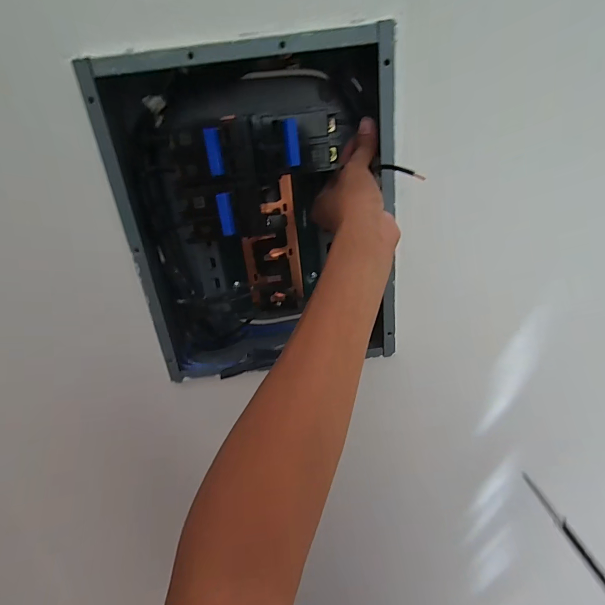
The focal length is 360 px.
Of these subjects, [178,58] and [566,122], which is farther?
[566,122]

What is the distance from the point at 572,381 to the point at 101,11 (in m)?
2.306

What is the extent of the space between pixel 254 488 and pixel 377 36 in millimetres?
336

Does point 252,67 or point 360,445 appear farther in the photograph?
point 360,445

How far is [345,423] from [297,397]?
0.047 m

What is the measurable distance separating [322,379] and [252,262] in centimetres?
21.3

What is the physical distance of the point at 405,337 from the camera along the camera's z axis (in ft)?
3.916

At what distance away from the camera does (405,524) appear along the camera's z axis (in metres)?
1.274

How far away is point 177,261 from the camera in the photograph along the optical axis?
0.392m

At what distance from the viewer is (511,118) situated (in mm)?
832

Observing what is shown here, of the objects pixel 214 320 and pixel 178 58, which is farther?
pixel 214 320

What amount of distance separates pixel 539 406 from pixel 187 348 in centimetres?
220.6

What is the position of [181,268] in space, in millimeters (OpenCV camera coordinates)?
(-135, -38, 398)

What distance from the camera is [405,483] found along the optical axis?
1316 millimetres

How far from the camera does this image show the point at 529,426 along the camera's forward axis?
1941 mm

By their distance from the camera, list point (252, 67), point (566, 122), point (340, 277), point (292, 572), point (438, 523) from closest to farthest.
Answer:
point (292, 572)
point (340, 277)
point (252, 67)
point (566, 122)
point (438, 523)

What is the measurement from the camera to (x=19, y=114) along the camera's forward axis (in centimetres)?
38.4

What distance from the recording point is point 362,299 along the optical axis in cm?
27.3

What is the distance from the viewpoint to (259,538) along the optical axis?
19.1 centimetres

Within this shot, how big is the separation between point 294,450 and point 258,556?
0.056 meters

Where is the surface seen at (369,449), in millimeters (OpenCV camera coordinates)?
(253, 552, 1348)

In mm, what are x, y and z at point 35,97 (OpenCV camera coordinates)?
(-296, -227, 397)

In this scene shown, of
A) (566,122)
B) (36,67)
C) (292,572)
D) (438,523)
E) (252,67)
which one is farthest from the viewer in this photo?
(438,523)
